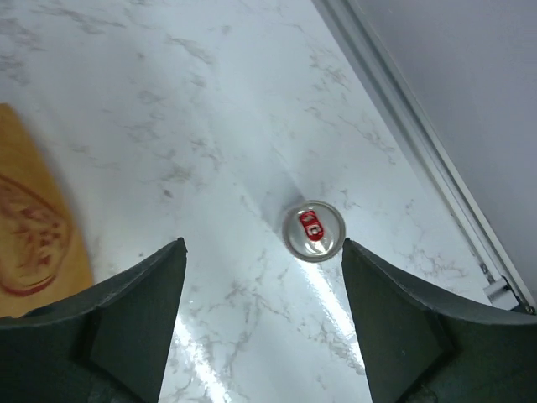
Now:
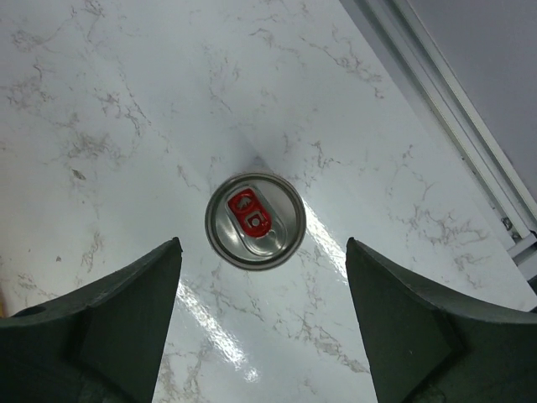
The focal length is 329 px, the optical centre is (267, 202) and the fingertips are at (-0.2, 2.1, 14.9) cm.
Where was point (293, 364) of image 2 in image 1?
[310, 362]
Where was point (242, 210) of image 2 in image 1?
[307, 221]
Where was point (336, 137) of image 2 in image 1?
[358, 188]
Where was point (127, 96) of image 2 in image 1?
[212, 142]
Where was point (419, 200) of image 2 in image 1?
[417, 241]
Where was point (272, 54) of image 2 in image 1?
[318, 125]
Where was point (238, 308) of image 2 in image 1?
[272, 310]
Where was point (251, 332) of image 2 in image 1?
[280, 330]
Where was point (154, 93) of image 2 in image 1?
[232, 142]
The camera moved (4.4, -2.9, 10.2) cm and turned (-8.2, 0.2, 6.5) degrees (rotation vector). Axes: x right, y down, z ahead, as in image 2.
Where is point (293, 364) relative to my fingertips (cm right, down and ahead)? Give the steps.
In image 1: (310, 362)
Lens distortion: small
Corrected for the turn = (310, 362) rotated by (8.2, -0.2, -6.5) degrees = (321, 302)
Disparity in y = 302 - 364 = -62 px
Pixels from centre = 302 - 202 = 100 px
Depth = (focal length × move down - pixels from centre × move ahead) / disparity = (329 × (-2.9) - 100 × 10.2) / (-62) = (-954.1 - 1020) / (-62) = -1974.1 / (-62) = 31.8 cm
Right of the camera ≈ 2.6 cm
Down from the camera ≈ 15.8 cm
From the fingertips = (right, down, depth) - fingertips = (2.6, 15.8, 31.8) - (-0.2, 2.1, 14.9) = (2.8, 13.7, 16.9) cm
Would the fingertips close on that exact spot? no
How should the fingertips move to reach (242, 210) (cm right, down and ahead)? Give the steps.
In image 1: (307, 221)
Lens distortion: small
Corrected for the turn = (307, 221) rotated by (8.2, -0.2, -6.5) degrees = (305, 169)
Disparity in x = 305 - 242 = 63 px
Pixels from centre = 305 - 267 = 38 px
Depth = (focal length × move right - pixels from centre × move ahead) / disparity = (329 × 4.4 - 38 × 10.2) / 63 = (1447.6 - 387.6) / 63 = 1060 / 63 = 16.8 cm
Right of the camera = (x - centre x) × depth / focal length = (242 - 267) × 16.8 / 329 = -1.3 cm
Down from the camera = (y - centre y) × depth / focal length = (210 - 202) × 16.8 / 329 = 0.4 cm
From the fingertips = (right, down, depth) - fingertips = (-1.3, 0.4, 16.8) - (-0.2, 2.1, 14.9) = (-1.1, -1.7, 1.9) cm
Would the fingertips close on that exact spot? no
